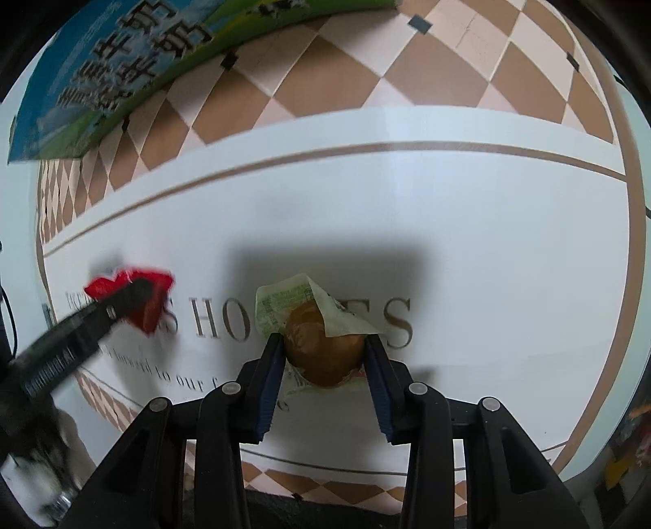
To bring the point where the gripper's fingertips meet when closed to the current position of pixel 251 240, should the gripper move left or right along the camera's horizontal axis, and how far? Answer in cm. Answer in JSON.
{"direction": "left", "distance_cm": 4.3}

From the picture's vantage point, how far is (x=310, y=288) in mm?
128

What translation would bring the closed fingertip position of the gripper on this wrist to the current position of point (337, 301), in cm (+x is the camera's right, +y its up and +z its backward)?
(0.6, 2.3, -0.4)

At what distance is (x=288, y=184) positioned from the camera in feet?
0.417

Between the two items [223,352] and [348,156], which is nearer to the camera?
[348,156]

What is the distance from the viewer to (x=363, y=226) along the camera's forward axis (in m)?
0.122

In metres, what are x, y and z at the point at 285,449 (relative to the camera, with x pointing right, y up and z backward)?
(-0.033, -0.151, -0.180)

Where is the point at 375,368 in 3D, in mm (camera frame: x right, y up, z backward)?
(20, -35, -90)

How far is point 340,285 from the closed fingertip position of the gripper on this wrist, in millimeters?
33

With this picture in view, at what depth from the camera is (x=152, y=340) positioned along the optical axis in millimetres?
192

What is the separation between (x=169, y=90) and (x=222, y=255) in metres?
0.151

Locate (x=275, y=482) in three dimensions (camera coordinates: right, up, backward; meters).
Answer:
(-0.054, -0.229, -0.205)

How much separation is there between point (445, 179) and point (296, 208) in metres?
0.078

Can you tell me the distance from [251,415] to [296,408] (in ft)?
0.359

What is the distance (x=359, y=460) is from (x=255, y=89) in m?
0.276

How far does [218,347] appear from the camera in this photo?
16.7cm

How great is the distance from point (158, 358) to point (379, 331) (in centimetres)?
20.9

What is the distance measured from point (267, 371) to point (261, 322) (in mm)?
50

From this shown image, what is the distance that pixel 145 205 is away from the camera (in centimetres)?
15.9

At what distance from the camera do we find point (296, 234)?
0.434 ft

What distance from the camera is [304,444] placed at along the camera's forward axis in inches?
6.75

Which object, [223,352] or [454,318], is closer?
[454,318]

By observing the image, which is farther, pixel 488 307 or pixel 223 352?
pixel 223 352

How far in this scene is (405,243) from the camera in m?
0.119

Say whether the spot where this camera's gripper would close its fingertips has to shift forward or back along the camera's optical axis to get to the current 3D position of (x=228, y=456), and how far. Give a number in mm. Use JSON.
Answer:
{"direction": "back", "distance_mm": 83}
